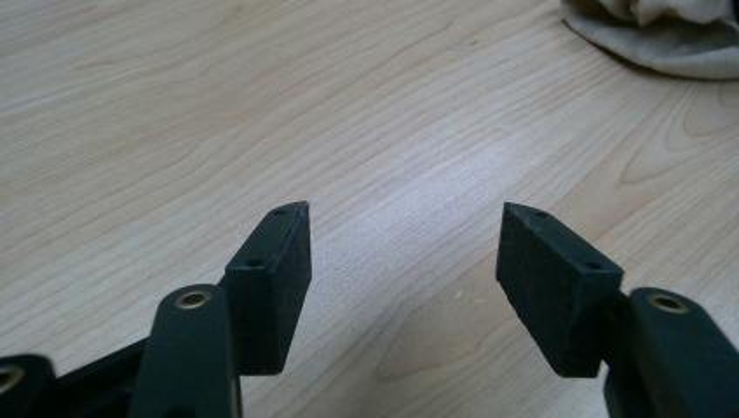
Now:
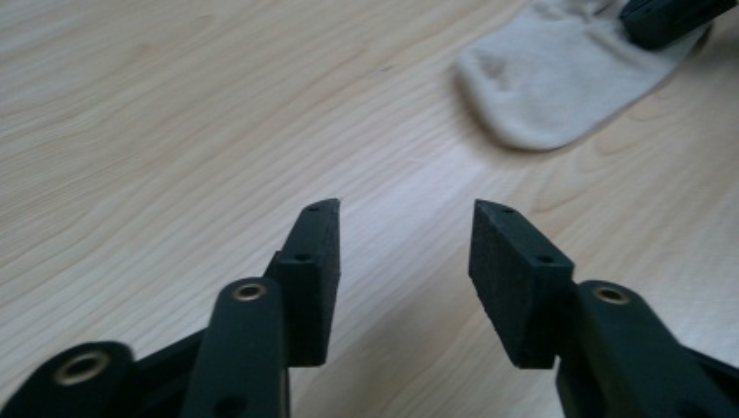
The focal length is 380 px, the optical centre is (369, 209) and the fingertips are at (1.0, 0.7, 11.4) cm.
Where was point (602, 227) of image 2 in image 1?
[690, 202]
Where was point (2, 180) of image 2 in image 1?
[117, 116]
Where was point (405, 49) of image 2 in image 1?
[491, 26]
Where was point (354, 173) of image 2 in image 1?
[445, 134]
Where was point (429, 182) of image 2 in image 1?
[518, 147]
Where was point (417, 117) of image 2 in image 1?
[505, 88]
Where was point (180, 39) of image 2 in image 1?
[274, 3]
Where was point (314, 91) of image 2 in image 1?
[404, 58]
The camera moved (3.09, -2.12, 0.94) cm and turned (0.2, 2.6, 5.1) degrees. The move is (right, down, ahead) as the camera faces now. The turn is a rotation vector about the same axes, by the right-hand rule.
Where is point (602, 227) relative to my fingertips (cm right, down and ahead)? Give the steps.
Match in image 1: (690, 202)
Lens distortion: small
Without the rotation = (690, 202) rotated by (-0.2, -2.6, -5.1) degrees = (660, 177)
Disparity in x = 660 - 602 = 58 px
Pixels from centre = 660 - 369 = 291 px
Depth = (focal length · move right - pixels from centre · move ahead) / disparity = (380 · 3.09 - 291 · 0.94) / 58 = (1174.2 - 273.54) / 58 = 900.66 / 58 = 15.5 cm
Right of the camera = (x - centre x) · depth / focal length = (602 - 369) · 15.5 / 380 = 9.5 cm
Down from the camera = (y - centre y) · depth / focal length = (227 - 209) · 15.5 / 380 = 0.7 cm
Offset = (right, down, depth) - fingertips = (9.5, 0.7, 15.5) - (1.0, 0.7, 11.4) = (8.5, 0.0, 4.1) cm
Between the fingers? no
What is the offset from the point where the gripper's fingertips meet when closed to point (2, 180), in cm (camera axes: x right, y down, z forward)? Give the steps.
Match in image 1: (117, 116)
Lens distortion: small
Without the rotation = (117, 116) rotated by (-0.2, -2.6, -5.1) degrees = (84, 139)
Disparity in x = 84 - 2 = 82 px
Pixels from centre = 84 - 369 = -285 px
Depth = (focal length · move right - pixels from centre · move ahead) / disparity = (380 · 3.09 - (-285) · 0.94) / 82 = (1174.2 - (-267.9)) / 82 = 1442.1 / 82 = 17.6 cm
Right of the camera ≈ -17.2 cm
Down from the camera ≈ -1.4 cm
Offset = (right, down, depth) - fingertips = (-17.2, -1.4, 17.6) - (1.0, 0.7, 11.4) = (-18.2, -2.1, 6.2) cm
Between the fingers? no
